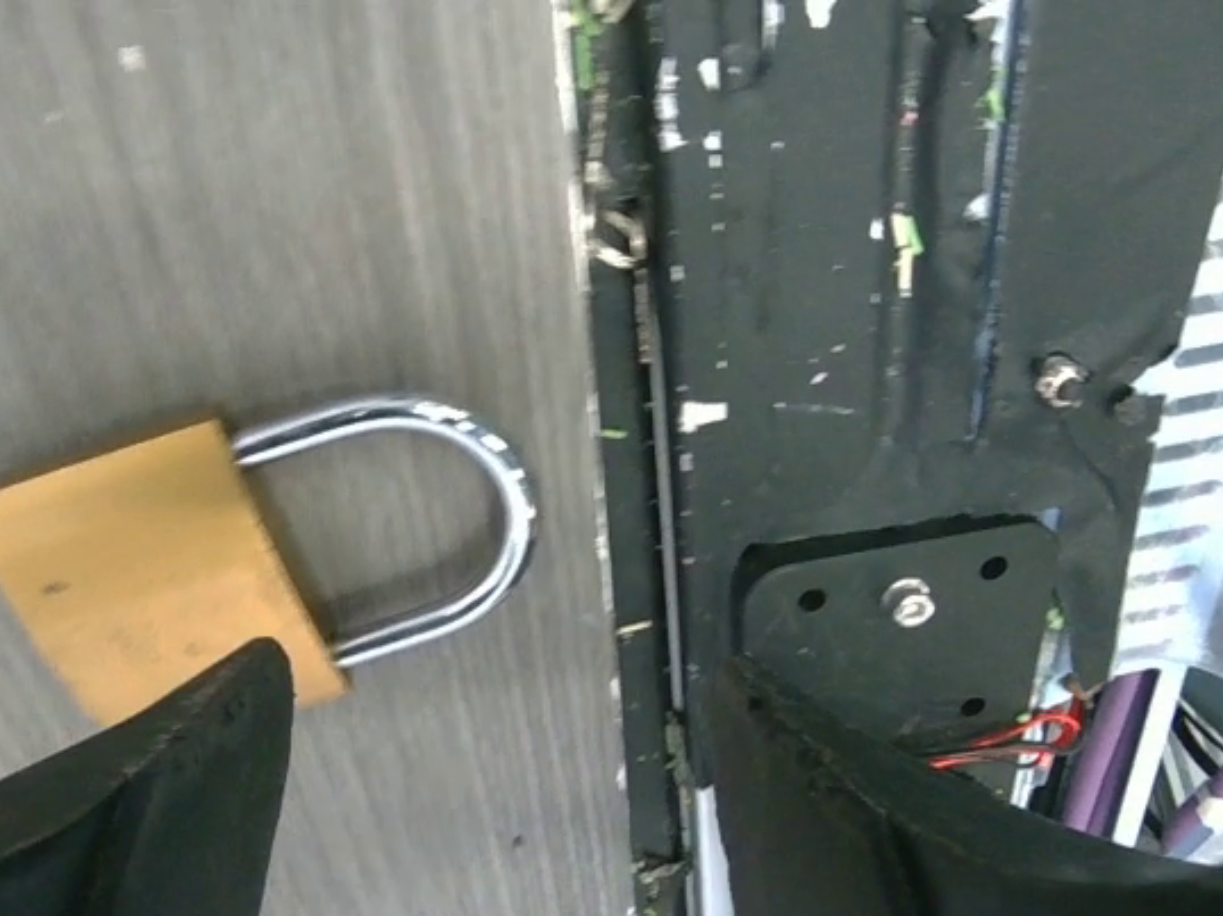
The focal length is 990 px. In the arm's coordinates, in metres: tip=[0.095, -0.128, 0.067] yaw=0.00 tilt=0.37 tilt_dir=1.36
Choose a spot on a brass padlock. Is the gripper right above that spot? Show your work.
Brass padlock: at (123, 546)
Where the gripper would land: (473, 498)
Gap right in the picture ≈ -0.065 m
Gap up in the picture ≈ 0.002 m
Picture right, in the arm's axes = (cos(yaw), sin(yaw)) = (cos(0.00), sin(0.00)) = (1.000, 0.000)
Picture up, in the arm's axes = (-sin(yaw), cos(yaw)) = (0.000, 1.000)
Move = gap right · picture right + gap up · picture up = -0.065 · (1.000, 0.000) + 0.002 · (0.000, 1.000) = (-0.065, 0.002) m
Target = tip + move = (0.095, -0.128) + (-0.065, 0.002) = (0.030, -0.126) m
Length of the move = √((-0.065)² + 0.002²) = 0.065 m
Lined up (within 0.02 m)? 0.065 ≥ 0.02, so no
